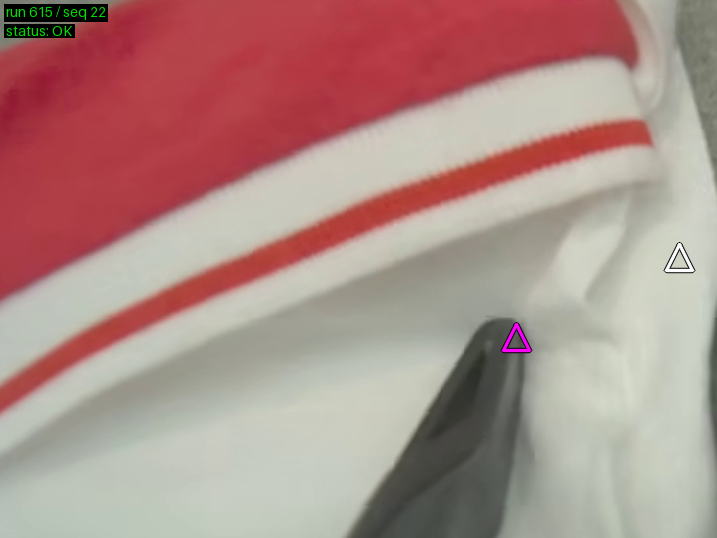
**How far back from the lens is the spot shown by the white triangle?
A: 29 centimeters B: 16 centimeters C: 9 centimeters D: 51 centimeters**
C: 9 centimeters

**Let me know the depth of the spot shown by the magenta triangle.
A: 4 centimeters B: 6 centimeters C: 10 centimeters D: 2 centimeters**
C: 10 centimeters

